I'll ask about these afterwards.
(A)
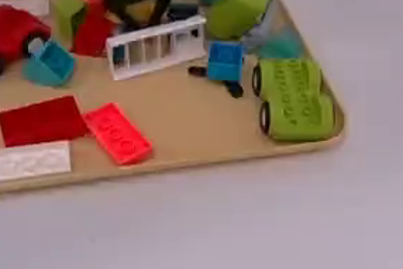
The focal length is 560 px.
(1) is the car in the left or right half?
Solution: Left.
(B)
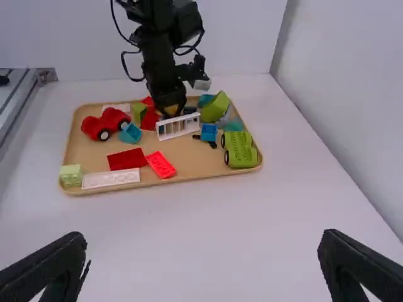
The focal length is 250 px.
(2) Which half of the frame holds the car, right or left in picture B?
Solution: Left.
